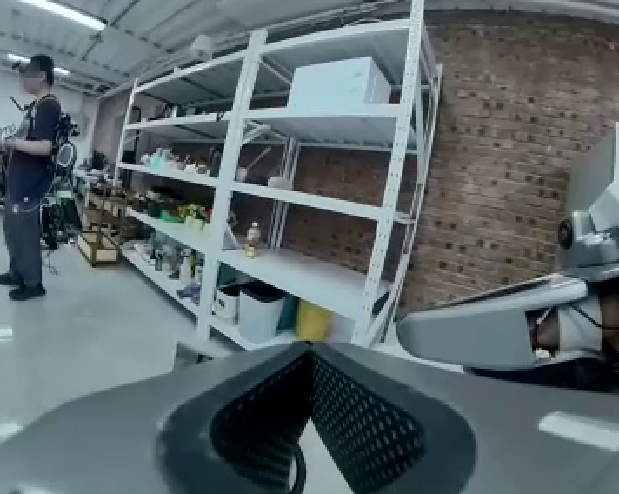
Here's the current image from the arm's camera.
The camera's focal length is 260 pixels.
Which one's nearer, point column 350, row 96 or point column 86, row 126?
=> point column 350, row 96
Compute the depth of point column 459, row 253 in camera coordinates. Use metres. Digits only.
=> 1.43
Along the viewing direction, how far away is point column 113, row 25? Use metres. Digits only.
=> 2.29
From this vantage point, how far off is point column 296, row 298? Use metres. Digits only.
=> 1.58
